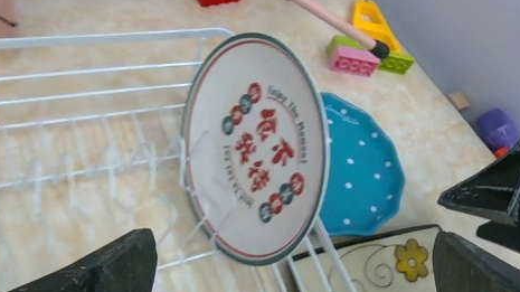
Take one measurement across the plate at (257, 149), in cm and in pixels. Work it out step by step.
True size: about 19.6 cm
Edges: (253, 265), (258, 34)
Size in pixels = sqrt((258 - 253)^2 + (265 - 34)^2) = 231 px
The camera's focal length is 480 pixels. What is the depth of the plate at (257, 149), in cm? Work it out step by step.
Depth = focal length * true size / size in pixels = 480 * 19.6 / 231 = 40.7 cm
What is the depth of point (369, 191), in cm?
58.0
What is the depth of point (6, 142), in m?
0.46
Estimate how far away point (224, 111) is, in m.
0.46
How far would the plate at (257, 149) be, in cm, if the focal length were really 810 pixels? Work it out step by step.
Depth = focal length * true size / size in pixels = 810 * 19.6 / 231 = 68.7 cm
